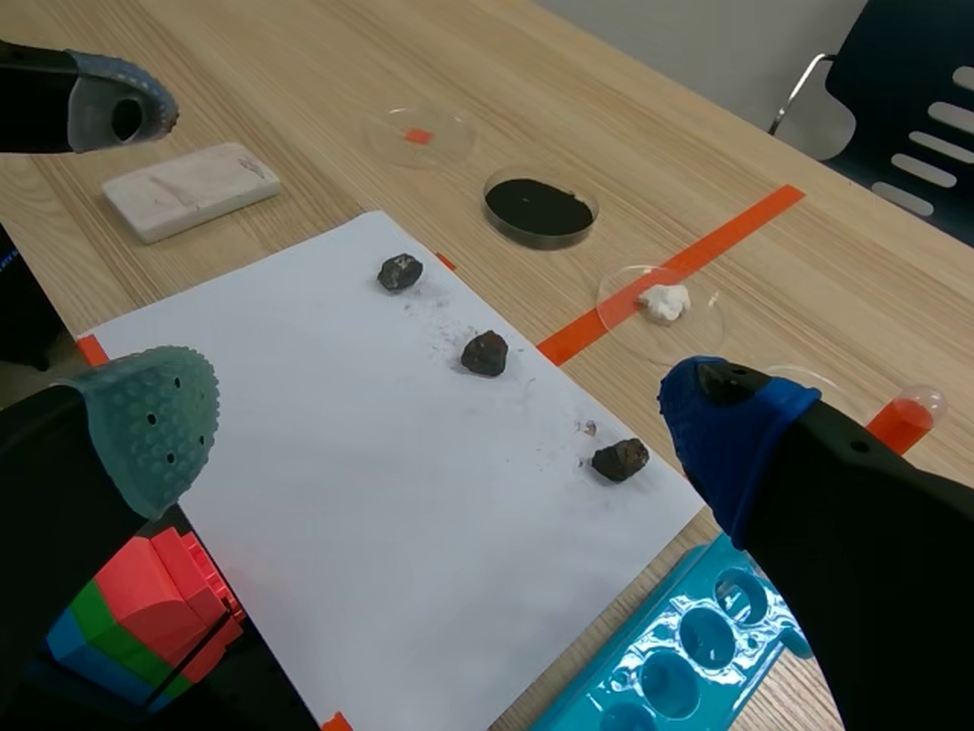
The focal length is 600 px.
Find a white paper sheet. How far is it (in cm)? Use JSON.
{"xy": [414, 529], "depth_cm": 29.3}
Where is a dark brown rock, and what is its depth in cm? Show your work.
Location: (620, 460)
Edges: (597, 470), (647, 451)
Apparent size = sqrt((647 - 597)**2 + (470 - 451)**2) = 53 px
True size ~ 2.8 cm
Depth = focal length * true size / apparent size = 600 * 2.8 / 53 = 31.7 cm
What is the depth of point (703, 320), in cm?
41.3
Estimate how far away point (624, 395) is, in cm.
36.2
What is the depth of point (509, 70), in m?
0.60
